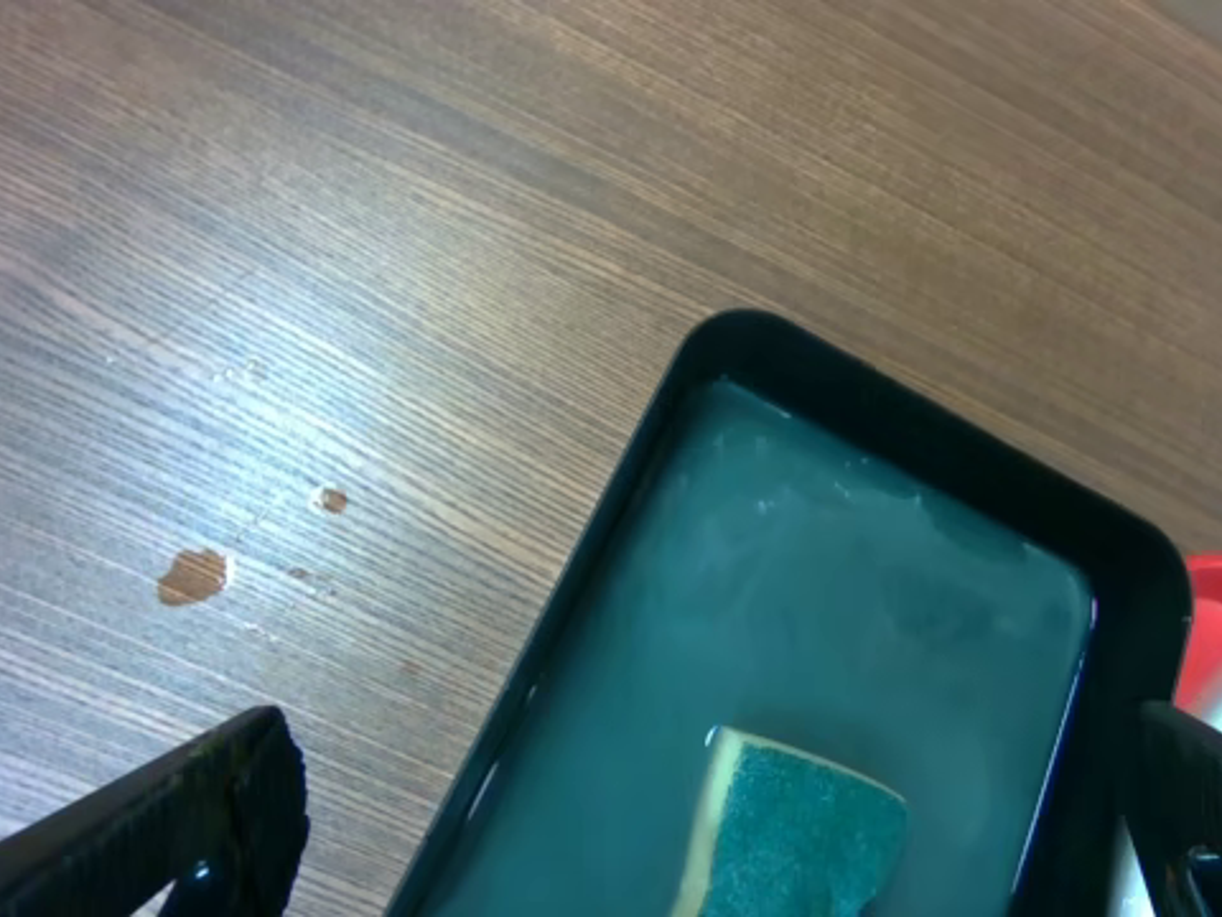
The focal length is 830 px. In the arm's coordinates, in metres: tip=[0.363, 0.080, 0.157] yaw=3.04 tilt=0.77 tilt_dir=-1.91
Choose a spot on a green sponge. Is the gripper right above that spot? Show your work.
Green sponge: pixel (800, 824)
Spot straight below the gripper: (589, 719)
Error right in the image ≈ 0.058 m
Error up in the image ≈ -0.027 m
Image right, in the arm's axes = (cos(yaw), sin(yaw)) = (cos(3.04), sin(3.04)) = (-0.995, 0.101)
Image up, in the arm's axes = (-sin(yaw), cos(yaw)) = (-0.101, -0.995)
Move = error right × image right + error up × image up = 0.058 × (-0.995, 0.101) + (-0.027) × (-0.101, -0.995) = (-0.055, 0.033) m
Goal = tip + move = (0.363, 0.080) + (-0.055, 0.033) = (0.308, 0.113) m
Distance to move = √((-0.055)² + 0.033²) = 0.064 m
Lined up (within 0.02 m)? 0.064 ≥ 0.02, so no
